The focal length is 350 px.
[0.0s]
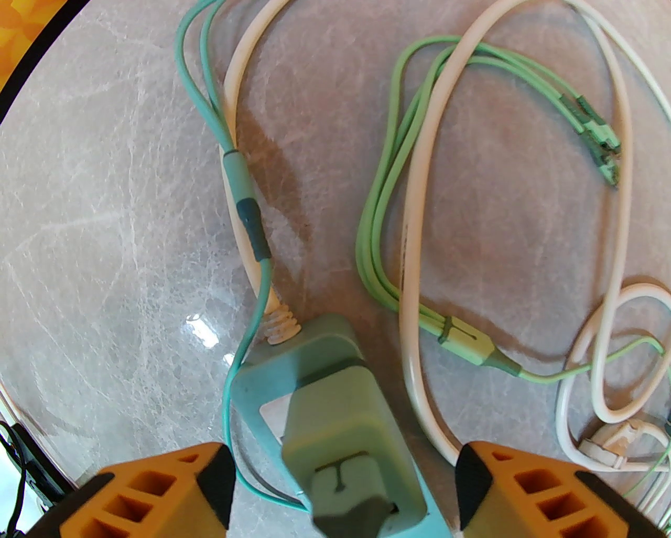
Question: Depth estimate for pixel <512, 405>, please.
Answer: 15.0 centimeters

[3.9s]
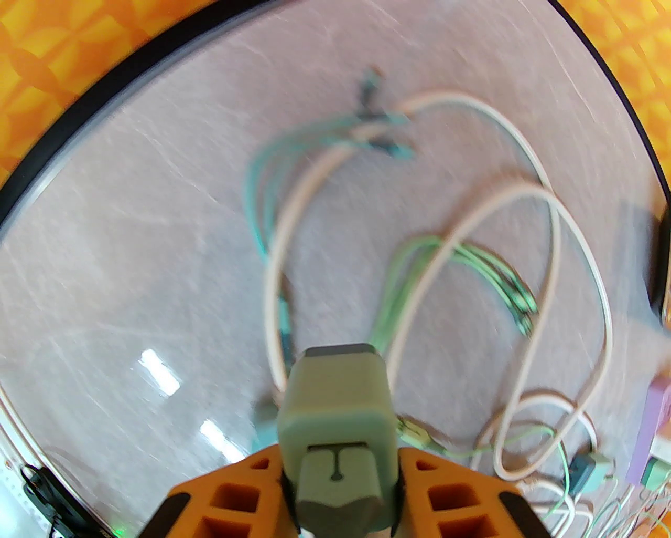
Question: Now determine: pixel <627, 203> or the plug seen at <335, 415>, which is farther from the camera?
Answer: pixel <627, 203>

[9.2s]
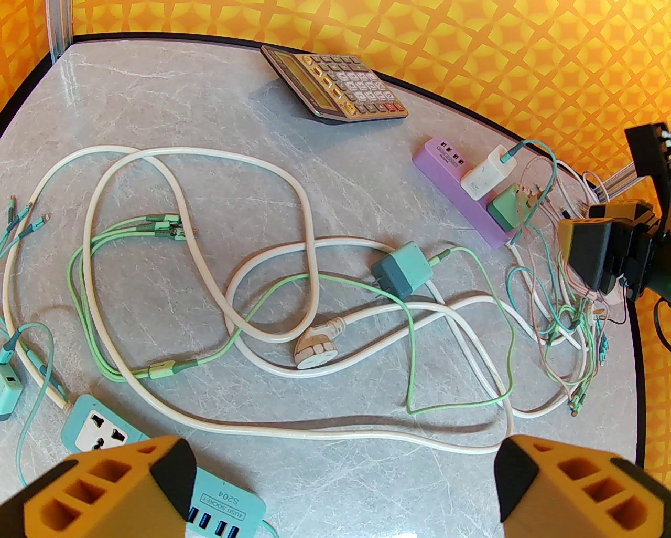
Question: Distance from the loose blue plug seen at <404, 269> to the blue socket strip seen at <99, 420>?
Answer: 28.8 centimeters

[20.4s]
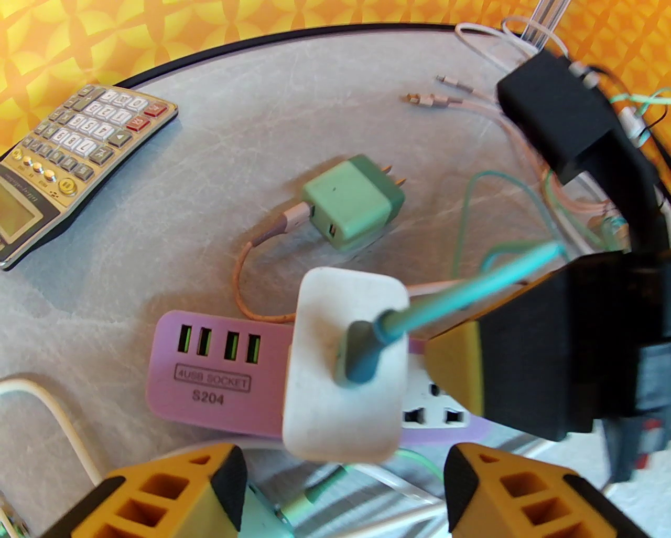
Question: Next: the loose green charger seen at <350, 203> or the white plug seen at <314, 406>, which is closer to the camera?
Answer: the white plug

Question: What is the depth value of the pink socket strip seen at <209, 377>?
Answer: 13.8 centimeters

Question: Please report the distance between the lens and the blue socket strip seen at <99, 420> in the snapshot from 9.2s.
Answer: 19.3 centimeters

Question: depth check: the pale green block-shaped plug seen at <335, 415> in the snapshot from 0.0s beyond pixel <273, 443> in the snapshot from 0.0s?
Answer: no

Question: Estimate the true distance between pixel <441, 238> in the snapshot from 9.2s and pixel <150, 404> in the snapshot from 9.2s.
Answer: 33.9 centimeters

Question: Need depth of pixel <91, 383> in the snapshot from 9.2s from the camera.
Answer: 22.0 centimeters

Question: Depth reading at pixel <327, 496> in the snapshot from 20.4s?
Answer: 15.1 centimeters

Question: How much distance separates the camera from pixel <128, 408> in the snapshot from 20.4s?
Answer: 15.2 centimeters

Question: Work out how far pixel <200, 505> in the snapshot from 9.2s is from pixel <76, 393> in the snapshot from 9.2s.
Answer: 13.4 centimeters

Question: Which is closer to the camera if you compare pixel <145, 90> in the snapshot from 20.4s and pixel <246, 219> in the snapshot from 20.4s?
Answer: pixel <246, 219> in the snapshot from 20.4s

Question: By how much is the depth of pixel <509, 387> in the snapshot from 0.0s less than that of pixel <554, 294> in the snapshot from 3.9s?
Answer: 9.8 centimeters

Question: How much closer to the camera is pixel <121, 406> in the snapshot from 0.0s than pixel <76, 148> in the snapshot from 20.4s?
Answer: 2.6 centimeters

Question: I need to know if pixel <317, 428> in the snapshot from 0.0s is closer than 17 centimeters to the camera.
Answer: yes

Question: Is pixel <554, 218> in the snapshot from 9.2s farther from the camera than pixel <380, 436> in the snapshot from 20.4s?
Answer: yes

